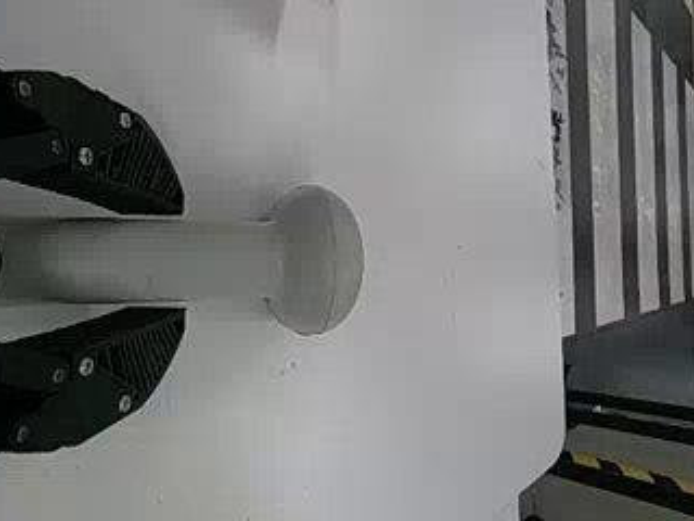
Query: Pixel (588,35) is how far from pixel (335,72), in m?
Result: Roughly 3.186 m.
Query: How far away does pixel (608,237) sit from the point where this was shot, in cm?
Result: Roughly 300.7 cm.
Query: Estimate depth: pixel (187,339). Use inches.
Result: Roughly 8.8 in.
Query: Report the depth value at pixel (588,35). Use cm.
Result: Roughly 284.4 cm.
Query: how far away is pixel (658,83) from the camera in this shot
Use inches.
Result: Roughly 158.3 in.
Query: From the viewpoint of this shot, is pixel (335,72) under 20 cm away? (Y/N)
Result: N.
